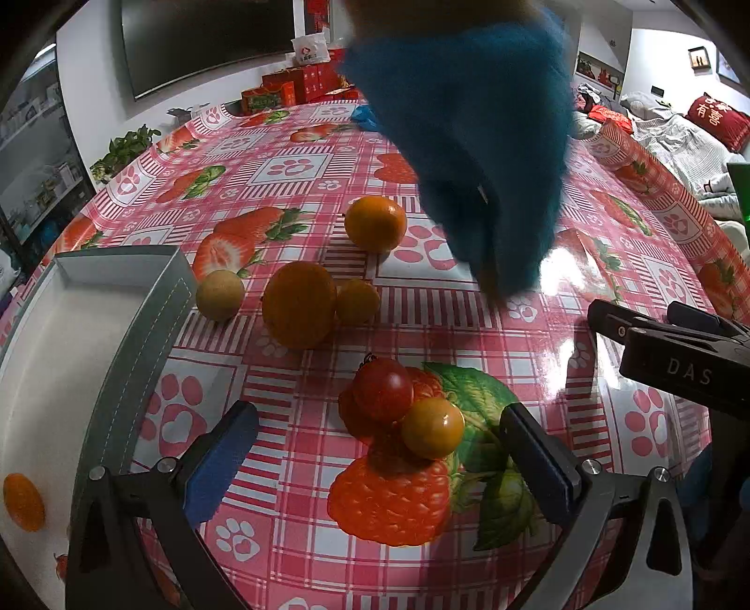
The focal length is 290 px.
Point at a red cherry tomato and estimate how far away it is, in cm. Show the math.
Location: (382, 390)
Opposite edges: (365, 416), (400, 364)
Span in the image = √((400 − 365)² + (416 − 364)²) = 63 px
Physical span ≈ 2.4 cm
Depth = focal length × physical span ÷ span in the image = 290 × 2.4 ÷ 63 = 11.0 cm
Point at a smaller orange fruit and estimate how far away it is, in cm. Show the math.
Location: (357, 301)
Opposite edges: (358, 279), (358, 326)
Span in the image = 326 − 279 = 47 px
Physical span ≈ 2.2 cm
Depth = focal length × physical span ÷ span in the image = 290 × 2.2 ÷ 47 = 13.6 cm
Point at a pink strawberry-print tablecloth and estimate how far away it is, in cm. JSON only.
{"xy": [328, 169], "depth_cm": 24.4}
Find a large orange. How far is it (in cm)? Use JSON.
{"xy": [299, 305], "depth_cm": 11.0}
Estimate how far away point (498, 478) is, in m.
0.096
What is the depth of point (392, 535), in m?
0.085
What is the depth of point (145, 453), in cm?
9.5
